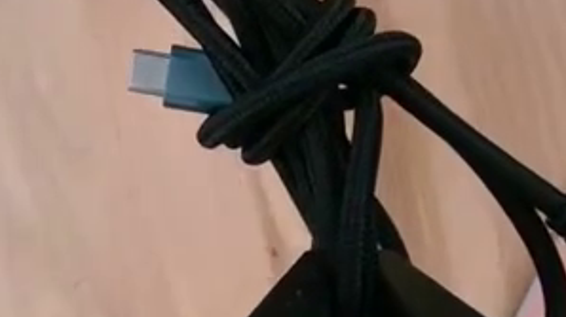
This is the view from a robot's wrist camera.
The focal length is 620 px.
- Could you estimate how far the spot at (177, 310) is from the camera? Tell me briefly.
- It's 26.1 cm away.
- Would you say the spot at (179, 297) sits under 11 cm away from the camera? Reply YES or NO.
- NO
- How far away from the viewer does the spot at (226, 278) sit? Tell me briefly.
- Depth: 25.8 cm.
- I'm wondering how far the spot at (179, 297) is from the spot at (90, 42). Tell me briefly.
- Roughly 11.1 cm.
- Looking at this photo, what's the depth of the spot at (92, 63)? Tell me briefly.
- It's 25.1 cm away.
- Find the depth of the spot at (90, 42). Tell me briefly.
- Maybe 25.0 cm.
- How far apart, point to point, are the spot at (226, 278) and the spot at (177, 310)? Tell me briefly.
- Roughly 2.6 cm.
